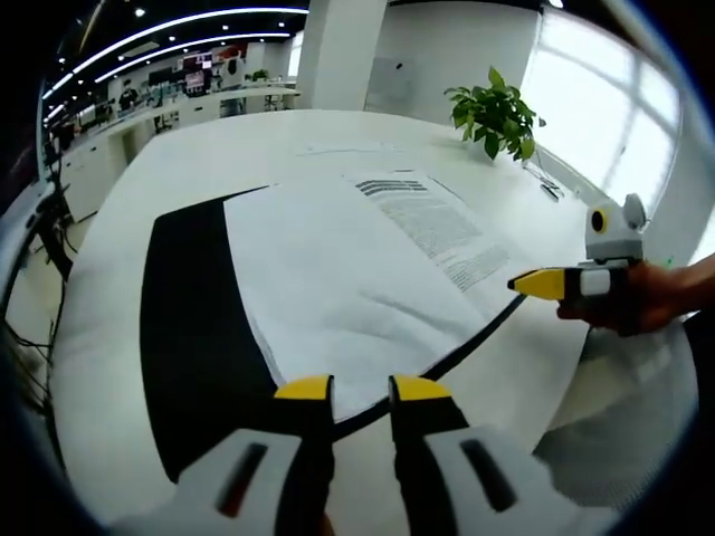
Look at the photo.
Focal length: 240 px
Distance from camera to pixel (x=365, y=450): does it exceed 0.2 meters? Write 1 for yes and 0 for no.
0
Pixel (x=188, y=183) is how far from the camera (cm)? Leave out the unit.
31
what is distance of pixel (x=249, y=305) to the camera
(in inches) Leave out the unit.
7
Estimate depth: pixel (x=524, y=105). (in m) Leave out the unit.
0.57
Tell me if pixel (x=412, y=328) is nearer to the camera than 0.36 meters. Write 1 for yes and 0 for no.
1
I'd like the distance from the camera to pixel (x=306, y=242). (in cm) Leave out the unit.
24
